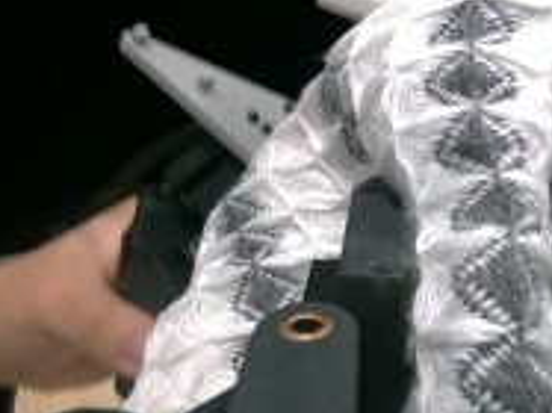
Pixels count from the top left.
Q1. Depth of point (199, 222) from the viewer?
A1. 24.4cm

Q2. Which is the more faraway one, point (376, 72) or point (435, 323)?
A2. point (376, 72)

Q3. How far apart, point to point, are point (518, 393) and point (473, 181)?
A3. 2.7cm

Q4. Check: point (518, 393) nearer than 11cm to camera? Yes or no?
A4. yes

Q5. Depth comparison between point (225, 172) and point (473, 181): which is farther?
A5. point (225, 172)

